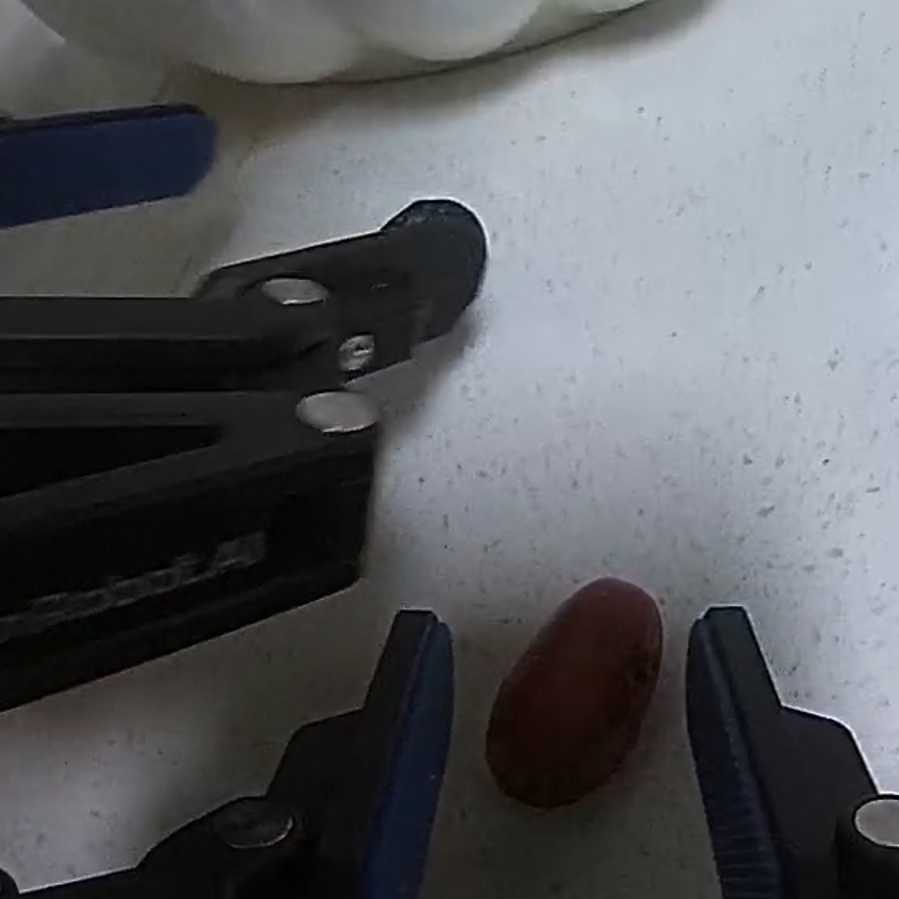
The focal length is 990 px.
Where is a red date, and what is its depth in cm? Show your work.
Position in the image: (575, 691)
Opposite edges: (522, 656), (639, 739)
Size in the image = sqrt((639 - 522)^2 + (739 - 656)^2) = 143 px
True size: about 1.9 cm
Distance from the camera = focal length * true size / size in the image = 990 * 1.9 / 143 = 13.2 cm
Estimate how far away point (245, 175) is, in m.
0.238
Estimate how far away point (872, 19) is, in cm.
23.7
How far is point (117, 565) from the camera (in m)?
0.077
